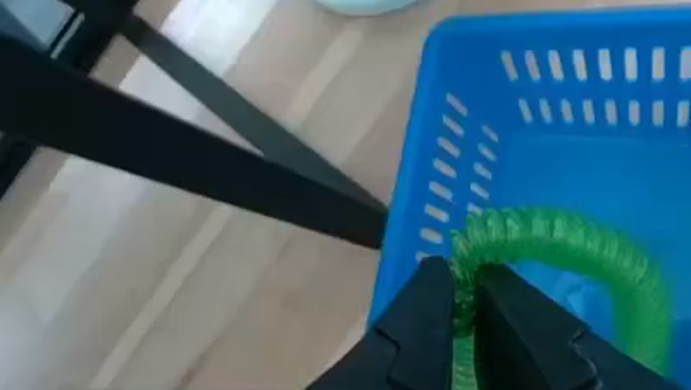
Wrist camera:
From where this photo was taken, how far away is the point at (628, 33)?
[A] 13.8 centimeters
[B] 8.8 centimeters

[A]

Which is further off, the point at (448, 73) or the point at (626, 283)?
[A] the point at (626, 283)
[B] the point at (448, 73)

[B]

In this picture, how far from the camera is the point at (619, 12)?
[A] 3.7 centimeters
[B] 7.1 centimeters
[C] 13.7 centimeters

[C]

